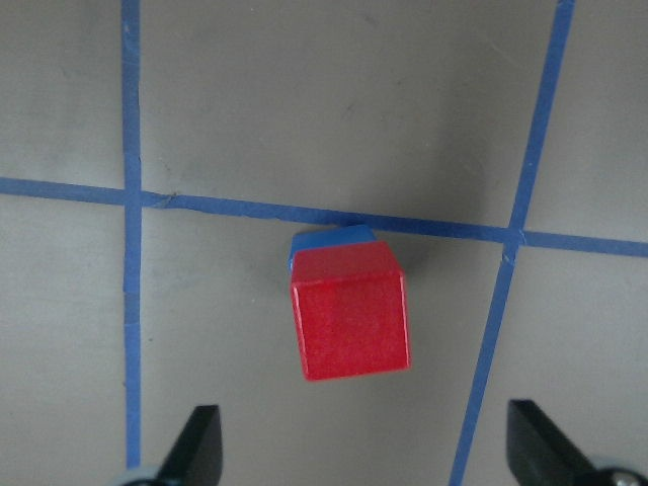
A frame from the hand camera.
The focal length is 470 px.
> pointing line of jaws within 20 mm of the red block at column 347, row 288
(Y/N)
N
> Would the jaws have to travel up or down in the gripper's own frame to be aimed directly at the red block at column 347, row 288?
up
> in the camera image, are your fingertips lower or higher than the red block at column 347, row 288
lower
